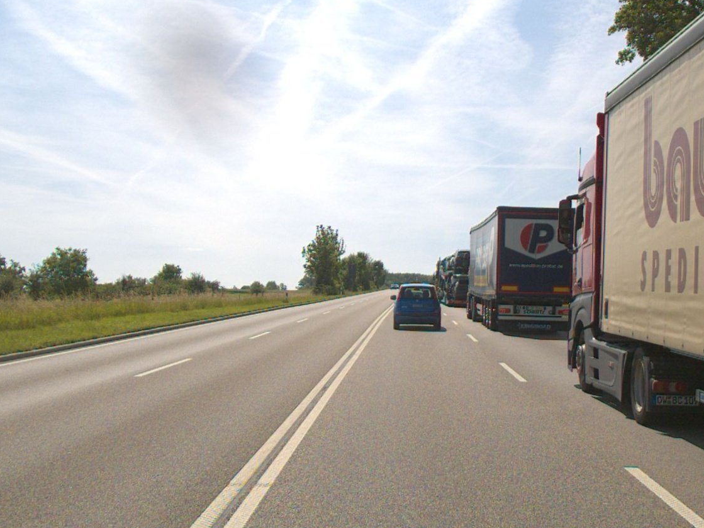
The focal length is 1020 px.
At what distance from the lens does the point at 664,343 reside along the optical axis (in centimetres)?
1064

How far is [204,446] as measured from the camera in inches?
380

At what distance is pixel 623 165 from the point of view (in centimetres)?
1265

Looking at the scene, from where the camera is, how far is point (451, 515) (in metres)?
6.83

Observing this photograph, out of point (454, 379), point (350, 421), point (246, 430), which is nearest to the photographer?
point (246, 430)

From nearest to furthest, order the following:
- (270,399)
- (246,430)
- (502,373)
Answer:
(246,430)
(270,399)
(502,373)

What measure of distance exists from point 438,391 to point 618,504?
7709 mm

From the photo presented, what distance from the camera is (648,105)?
452 inches

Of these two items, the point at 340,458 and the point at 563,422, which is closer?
the point at 340,458

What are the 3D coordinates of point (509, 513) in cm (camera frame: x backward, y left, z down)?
(-691, -107, 163)

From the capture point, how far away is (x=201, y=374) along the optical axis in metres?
17.4

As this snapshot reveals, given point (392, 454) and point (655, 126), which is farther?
point (655, 126)

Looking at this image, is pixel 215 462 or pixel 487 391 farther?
pixel 487 391

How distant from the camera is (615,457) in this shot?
30.1 feet

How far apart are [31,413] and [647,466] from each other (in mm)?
7174

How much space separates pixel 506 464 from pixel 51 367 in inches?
477

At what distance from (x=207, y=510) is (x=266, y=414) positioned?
17.0 ft

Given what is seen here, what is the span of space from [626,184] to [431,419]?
3708 mm

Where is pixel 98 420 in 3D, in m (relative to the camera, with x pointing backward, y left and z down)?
(-11.58, 2.87, 1.68)

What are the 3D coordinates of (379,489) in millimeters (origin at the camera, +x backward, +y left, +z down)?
(-7641, -204, 1625)

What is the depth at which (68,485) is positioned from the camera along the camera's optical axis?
7.87 m

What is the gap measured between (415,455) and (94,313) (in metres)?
25.0

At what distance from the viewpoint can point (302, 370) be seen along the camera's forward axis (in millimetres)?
18328
